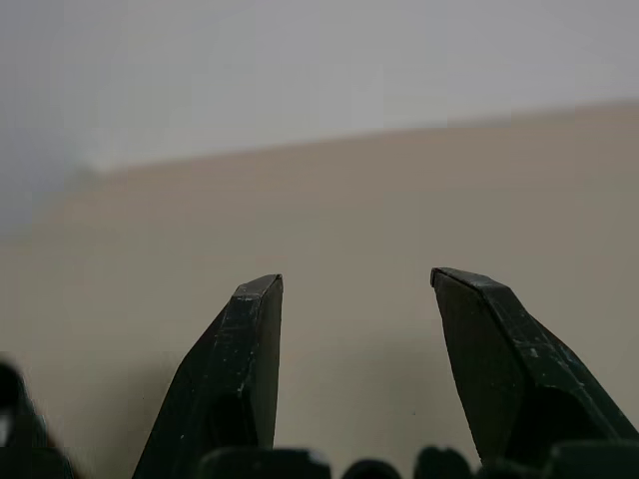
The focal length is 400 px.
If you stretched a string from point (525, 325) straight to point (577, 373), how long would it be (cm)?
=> 1.0
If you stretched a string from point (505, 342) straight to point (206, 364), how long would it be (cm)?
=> 5.0
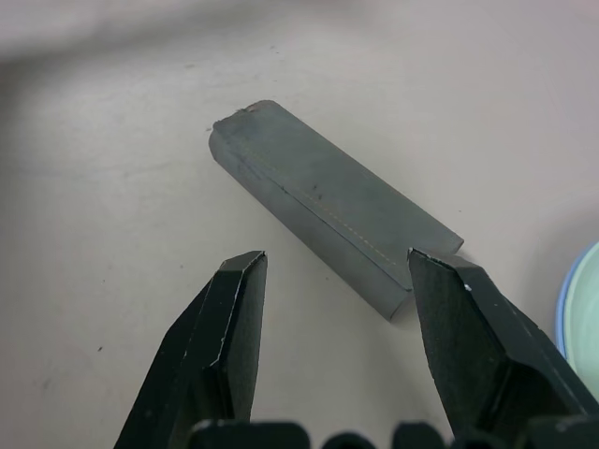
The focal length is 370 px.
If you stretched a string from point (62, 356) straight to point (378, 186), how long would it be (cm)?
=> 13.5
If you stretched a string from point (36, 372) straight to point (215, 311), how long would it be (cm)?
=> 9.4
